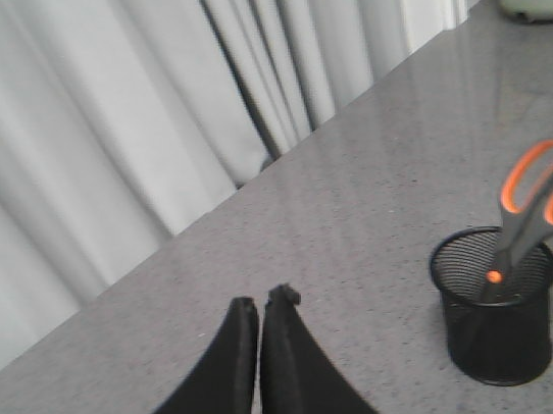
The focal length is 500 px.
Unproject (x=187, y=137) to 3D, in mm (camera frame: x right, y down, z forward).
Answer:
(-126, -99, 704)

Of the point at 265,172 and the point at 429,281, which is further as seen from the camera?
the point at 265,172

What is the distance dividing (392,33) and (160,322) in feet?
2.357

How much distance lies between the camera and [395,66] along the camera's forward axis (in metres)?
1.022

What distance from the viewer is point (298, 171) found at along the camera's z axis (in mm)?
784

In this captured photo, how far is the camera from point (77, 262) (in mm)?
666

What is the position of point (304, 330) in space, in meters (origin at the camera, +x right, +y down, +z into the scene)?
(0.005, 0.023, 0.097)

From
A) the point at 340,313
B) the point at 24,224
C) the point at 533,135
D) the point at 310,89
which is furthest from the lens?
the point at 310,89

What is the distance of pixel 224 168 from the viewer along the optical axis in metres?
0.788

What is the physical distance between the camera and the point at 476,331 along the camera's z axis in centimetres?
38.7

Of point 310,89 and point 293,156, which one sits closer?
point 293,156

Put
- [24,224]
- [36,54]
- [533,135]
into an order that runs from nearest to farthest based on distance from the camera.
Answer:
[36,54] < [24,224] < [533,135]

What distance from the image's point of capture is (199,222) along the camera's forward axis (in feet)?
2.463

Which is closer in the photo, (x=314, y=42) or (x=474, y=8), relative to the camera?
(x=314, y=42)

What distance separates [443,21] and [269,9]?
459 millimetres

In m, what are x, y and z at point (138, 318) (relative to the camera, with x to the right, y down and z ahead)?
(-0.169, 0.136, 0.616)

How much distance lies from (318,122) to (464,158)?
0.315m

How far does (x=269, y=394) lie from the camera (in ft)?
0.309

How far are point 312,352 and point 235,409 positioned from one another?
21 mm

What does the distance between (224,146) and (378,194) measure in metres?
0.272

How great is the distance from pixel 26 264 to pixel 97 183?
12.9 centimetres

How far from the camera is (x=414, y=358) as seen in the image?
0.462 m

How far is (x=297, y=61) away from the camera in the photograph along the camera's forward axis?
2.825 feet
